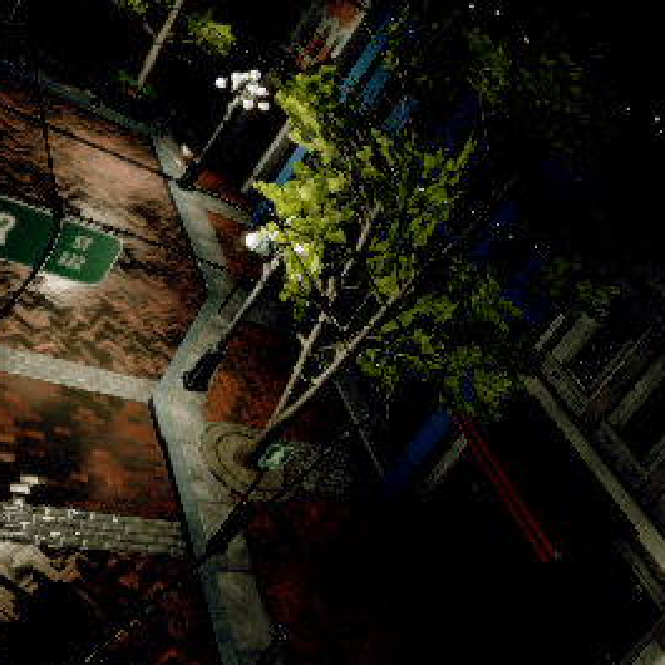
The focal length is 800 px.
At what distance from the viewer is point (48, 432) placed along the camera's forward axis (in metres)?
12.3

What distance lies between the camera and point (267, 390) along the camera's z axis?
16194 mm

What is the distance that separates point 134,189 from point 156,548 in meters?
11.3

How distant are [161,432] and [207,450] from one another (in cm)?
76

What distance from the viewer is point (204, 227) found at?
68.1ft

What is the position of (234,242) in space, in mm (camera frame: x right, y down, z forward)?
(-2313, -2384, 21121)

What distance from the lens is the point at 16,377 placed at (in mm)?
12871

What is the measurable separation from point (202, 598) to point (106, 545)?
54.2 inches

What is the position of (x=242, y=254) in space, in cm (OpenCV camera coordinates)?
(-209, -203, 2076)

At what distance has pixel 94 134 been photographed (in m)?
22.0

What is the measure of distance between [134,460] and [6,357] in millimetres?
2445

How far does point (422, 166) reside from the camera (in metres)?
10.8

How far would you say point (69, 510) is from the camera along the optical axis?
11372mm

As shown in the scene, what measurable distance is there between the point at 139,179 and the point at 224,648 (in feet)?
44.5

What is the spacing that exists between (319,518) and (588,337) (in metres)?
5.38

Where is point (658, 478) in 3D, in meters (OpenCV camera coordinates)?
(4.81, 2.13, 11.33)

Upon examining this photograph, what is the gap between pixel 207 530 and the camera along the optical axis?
480 inches

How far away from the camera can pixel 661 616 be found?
35.7 feet
